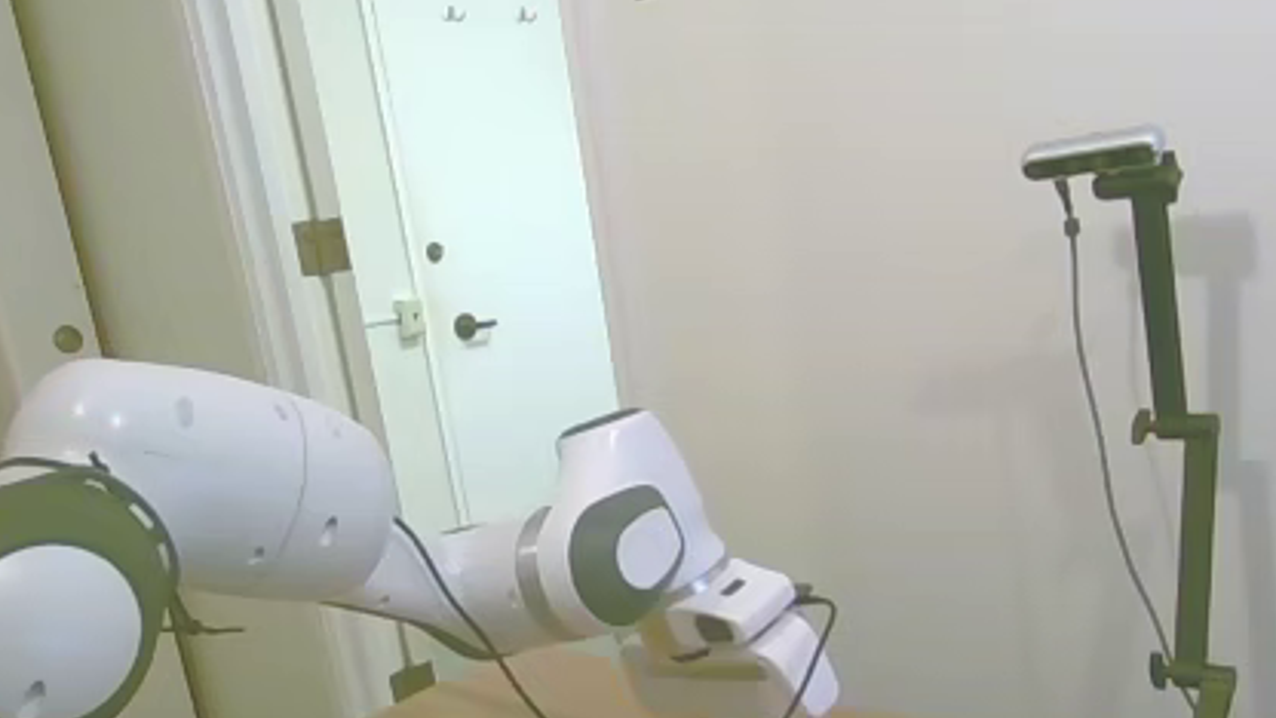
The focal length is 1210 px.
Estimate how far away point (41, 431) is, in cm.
53.0
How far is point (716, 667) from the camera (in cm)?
90.6
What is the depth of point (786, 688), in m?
0.855
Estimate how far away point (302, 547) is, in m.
0.597
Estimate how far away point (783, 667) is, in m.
0.843
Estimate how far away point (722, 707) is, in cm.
92.2
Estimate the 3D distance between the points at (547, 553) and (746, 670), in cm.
18.9
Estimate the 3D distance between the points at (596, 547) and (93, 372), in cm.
31.9
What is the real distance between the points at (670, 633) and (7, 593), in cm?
49.8
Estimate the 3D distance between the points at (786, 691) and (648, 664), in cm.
14.8
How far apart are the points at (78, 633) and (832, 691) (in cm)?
53.3
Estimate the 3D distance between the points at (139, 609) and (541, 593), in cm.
32.8
